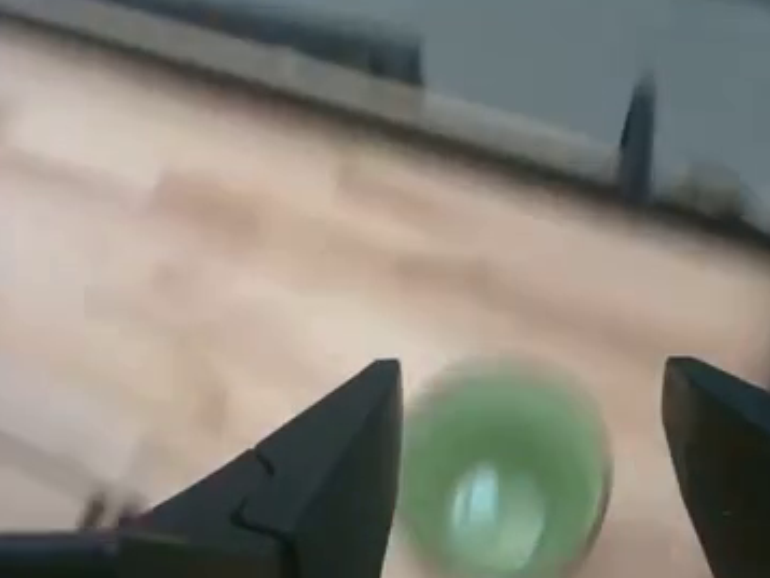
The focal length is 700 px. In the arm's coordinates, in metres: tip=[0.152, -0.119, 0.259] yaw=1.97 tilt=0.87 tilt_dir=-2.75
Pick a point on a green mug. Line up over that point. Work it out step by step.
Green mug: pixel (503, 475)
Going straight down, the gripper lands at: (486, 566)
Error right in the image ≈ 0.010 m
Error up in the image ≈ 0.045 m
Image right, in the arm's axes = (cos(yaw), sin(yaw)) = (cos(1.97), sin(1.97)) = (-0.389, 0.921)
Image up, in the arm's axes = (-sin(yaw), cos(yaw)) = (-0.921, -0.389)
Move = error right × image right + error up × image up = 0.010 × (-0.389, 0.921) + 0.045 × (-0.921, -0.389) = (-0.045, -0.008) m
Target = tip + move = (0.152, -0.119) + (-0.045, -0.008) = (0.107, -0.127) m
Length of the move = √((-0.045)² + (-0.008)²) = 0.046 m
Lined up already (within 0.02 m)? 0.046 ≥ 0.02, so no
